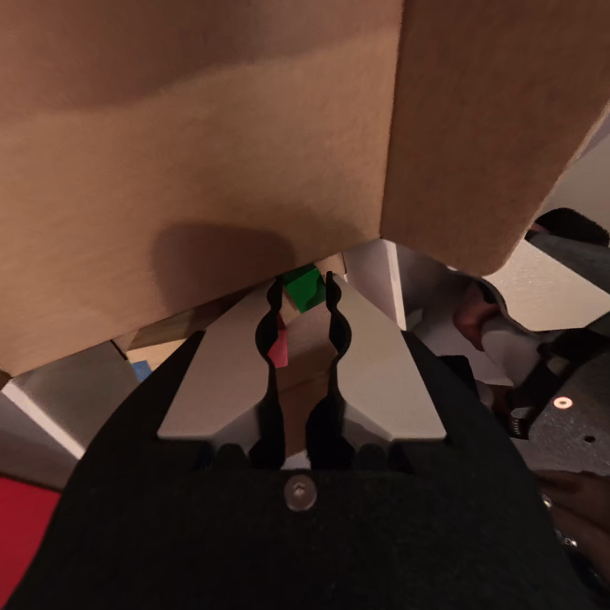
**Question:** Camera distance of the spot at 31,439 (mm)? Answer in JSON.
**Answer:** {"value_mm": 163}

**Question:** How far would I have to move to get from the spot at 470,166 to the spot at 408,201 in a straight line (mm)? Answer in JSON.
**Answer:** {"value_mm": 24}

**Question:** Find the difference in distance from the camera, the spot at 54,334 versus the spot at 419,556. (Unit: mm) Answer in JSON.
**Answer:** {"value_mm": 45}

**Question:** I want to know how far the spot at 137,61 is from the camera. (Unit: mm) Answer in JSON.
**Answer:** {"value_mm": 49}

